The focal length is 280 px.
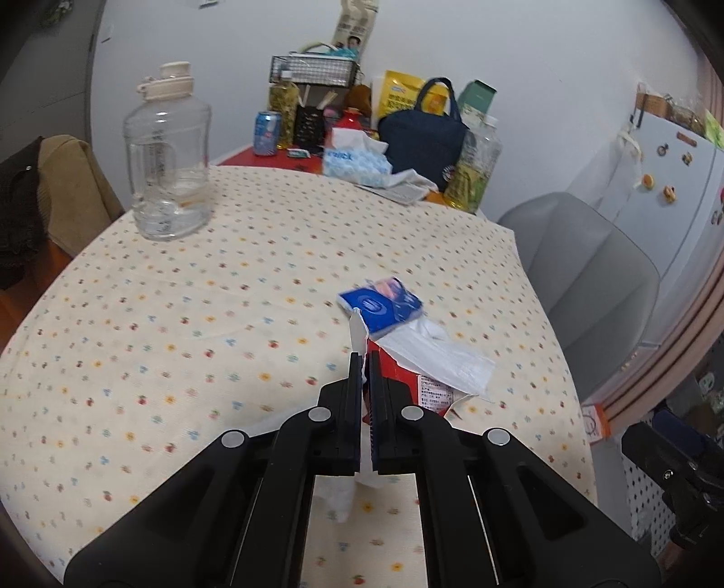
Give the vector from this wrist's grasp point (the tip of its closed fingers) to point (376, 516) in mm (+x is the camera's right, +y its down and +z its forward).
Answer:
(10, 115, 8)

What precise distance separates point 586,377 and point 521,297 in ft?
0.963

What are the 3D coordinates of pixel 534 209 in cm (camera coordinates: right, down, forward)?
(44.3, -20.6, 59.3)

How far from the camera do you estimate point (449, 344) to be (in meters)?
0.267

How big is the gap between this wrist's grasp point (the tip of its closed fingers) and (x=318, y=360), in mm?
105

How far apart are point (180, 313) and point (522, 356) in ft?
1.206

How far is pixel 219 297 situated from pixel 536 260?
27.29 inches

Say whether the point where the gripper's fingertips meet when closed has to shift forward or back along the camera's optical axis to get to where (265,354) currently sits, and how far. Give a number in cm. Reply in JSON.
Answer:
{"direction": "forward", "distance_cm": 8.8}

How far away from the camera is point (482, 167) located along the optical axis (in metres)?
0.522

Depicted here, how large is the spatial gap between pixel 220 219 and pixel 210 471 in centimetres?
37.4

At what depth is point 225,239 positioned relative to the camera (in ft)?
1.060

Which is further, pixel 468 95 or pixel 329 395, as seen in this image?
pixel 468 95

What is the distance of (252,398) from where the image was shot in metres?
0.186

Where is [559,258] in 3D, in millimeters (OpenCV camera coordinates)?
(495, -77, 565)

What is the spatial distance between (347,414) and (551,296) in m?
0.694

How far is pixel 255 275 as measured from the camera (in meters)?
0.286

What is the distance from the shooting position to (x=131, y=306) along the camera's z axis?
0.687 feet

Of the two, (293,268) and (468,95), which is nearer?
(293,268)

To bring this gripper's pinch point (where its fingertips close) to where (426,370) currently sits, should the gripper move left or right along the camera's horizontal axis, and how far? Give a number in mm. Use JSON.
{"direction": "right", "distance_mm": 56}

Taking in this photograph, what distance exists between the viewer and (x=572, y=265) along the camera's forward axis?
1.780 feet

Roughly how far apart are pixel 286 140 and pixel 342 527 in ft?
2.717

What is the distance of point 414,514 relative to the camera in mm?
142

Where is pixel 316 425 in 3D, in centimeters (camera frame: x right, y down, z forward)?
(-1.3, 3.9, 7.3)

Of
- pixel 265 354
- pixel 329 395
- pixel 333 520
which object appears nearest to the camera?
pixel 329 395

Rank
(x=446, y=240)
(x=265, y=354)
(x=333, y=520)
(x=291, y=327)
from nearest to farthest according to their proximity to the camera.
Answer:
(x=333, y=520) → (x=265, y=354) → (x=291, y=327) → (x=446, y=240)

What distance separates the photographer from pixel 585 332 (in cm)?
47.9

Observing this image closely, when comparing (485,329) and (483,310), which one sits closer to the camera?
(485,329)
